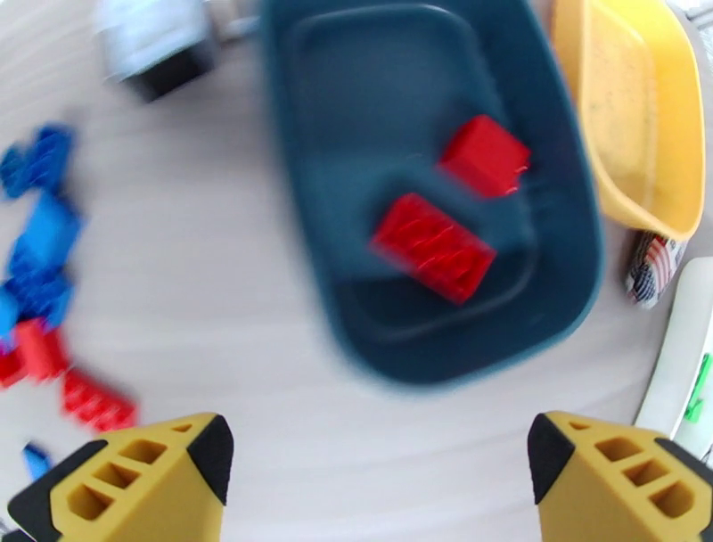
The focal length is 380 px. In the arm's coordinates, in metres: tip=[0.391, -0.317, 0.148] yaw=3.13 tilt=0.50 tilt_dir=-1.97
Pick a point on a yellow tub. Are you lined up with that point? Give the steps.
Yellow tub: at (624, 116)
Going straight down, the gripper lands at: (323, 339)
Offset right in the image ≈ 0.264 m
Offset up in the image ≈ 0.181 m
Image right, in the arm's axes = (cos(yaw), sin(yaw)) = (cos(3.13), sin(3.13)) = (-1.000, 0.012)
Image up, in the arm's axes = (-sin(yaw), cos(yaw)) = (-0.012, -1.000)
Move = offset right × image right + offset up × image up = 0.264 × (-1.000, 0.012) + 0.181 × (-0.012, -1.000) = (-0.266, -0.178) m
Target = tip + move = (0.391, -0.317) + (-0.266, -0.178) = (0.125, -0.495) m
Length of the move = √((-0.266)² + (-0.178)²) = 0.320 m
Lined up (within 0.02 m)? 0.320 ≥ 0.02, so no
